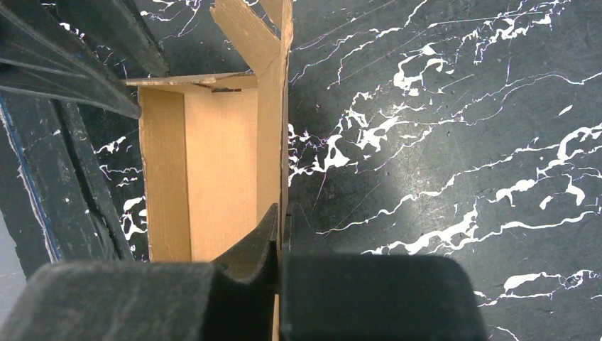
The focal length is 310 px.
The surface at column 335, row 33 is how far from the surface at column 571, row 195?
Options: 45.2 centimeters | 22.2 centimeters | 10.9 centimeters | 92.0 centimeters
22.2 centimeters
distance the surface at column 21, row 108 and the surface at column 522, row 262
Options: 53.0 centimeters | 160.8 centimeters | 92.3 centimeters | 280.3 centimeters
53.0 centimeters
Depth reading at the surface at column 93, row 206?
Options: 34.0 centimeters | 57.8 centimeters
34.0 centimeters
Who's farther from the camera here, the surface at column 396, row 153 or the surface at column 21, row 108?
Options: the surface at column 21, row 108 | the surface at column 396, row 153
the surface at column 21, row 108
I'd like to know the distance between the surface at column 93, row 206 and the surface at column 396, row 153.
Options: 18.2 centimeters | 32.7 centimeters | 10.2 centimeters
32.7 centimeters
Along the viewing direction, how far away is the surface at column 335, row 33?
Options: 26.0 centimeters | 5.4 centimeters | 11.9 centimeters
26.0 centimeters
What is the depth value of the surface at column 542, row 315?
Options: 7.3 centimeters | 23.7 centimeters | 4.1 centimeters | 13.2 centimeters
23.7 centimeters
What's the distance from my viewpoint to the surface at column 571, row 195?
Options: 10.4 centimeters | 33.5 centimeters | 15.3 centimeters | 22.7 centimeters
22.7 centimeters
